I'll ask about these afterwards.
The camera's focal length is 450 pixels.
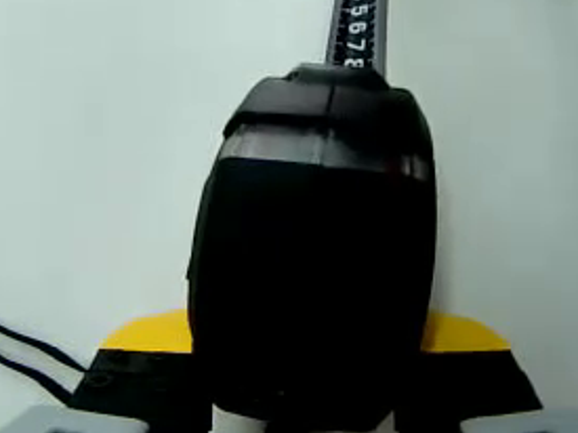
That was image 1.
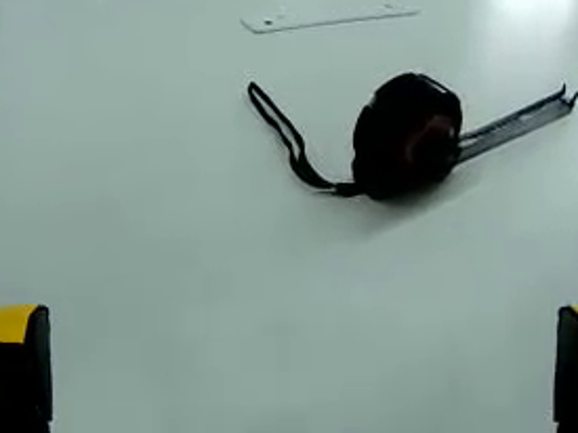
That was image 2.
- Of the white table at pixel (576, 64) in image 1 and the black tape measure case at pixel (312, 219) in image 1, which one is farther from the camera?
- the white table
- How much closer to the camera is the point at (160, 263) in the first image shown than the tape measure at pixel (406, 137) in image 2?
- 137 millimetres
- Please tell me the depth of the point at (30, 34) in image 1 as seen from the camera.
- about 196 millimetres
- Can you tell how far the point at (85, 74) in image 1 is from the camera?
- about 184 millimetres
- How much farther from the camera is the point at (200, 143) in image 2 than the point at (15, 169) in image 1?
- 196 millimetres
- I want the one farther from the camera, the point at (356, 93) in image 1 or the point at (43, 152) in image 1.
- the point at (43, 152) in image 1
